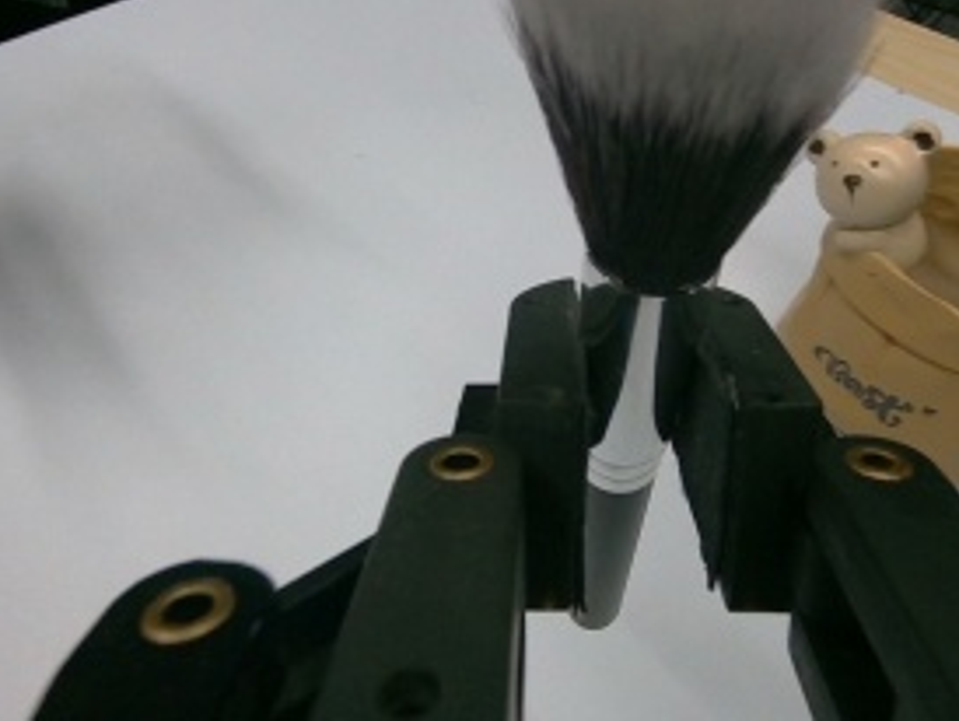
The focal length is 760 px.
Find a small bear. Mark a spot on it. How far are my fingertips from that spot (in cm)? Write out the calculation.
Where the fingertips would meet: pixel (622, 344), depth ≈ 11.2 cm
Small bear: pixel (869, 162), depth ≈ 19.0 cm
Ahead = object depth − fingertip depth = 19.0 − 11.2 = 7.8 cm
Right of the fingertips ≈ 6.8 cm
Down from the fingertips ≈ -4.1 cm
Distance = √(ahead² + right² + down²) = √(7.8² + 6.8² + (-4.1)²) = 11.1 cm
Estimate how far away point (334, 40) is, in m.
0.444
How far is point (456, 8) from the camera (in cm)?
46.3
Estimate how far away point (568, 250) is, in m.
0.318
